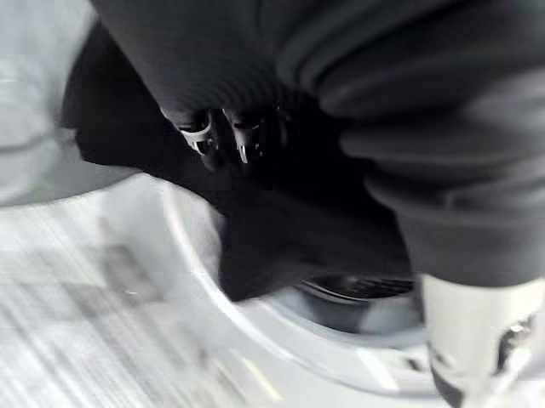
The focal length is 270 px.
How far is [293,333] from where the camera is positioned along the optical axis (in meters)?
0.377

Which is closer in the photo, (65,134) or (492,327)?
(492,327)

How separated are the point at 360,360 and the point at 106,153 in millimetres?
346

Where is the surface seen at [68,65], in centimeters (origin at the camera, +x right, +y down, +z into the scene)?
(-14.0, -10.5, 17.8)

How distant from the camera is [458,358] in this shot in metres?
0.082

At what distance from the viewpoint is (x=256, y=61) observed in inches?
2.95

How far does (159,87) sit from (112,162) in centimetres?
13.2

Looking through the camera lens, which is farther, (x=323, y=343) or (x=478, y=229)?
(x=323, y=343)

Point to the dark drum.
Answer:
(363, 294)

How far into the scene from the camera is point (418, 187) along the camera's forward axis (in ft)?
0.228

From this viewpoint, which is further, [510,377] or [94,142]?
[94,142]

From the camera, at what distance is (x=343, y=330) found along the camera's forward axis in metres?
0.333

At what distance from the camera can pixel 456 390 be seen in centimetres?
9.0

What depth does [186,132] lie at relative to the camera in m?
0.117

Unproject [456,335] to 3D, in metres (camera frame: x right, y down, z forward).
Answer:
(0.054, 0.035, 0.082)

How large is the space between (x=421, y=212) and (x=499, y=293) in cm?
2.9

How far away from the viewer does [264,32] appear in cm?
6.5
